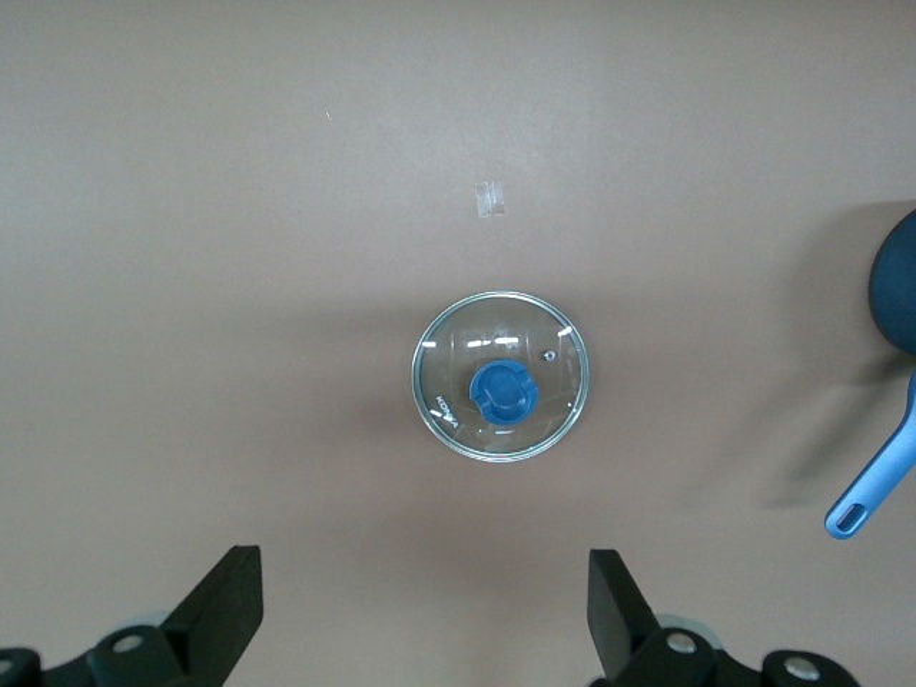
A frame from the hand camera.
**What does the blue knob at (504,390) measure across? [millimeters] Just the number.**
53

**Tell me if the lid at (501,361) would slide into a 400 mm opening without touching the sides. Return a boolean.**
True

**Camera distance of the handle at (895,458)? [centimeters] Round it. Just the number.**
47

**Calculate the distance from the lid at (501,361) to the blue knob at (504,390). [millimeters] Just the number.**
51

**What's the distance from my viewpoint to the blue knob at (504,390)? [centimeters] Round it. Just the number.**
49

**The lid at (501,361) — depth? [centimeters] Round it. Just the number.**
54

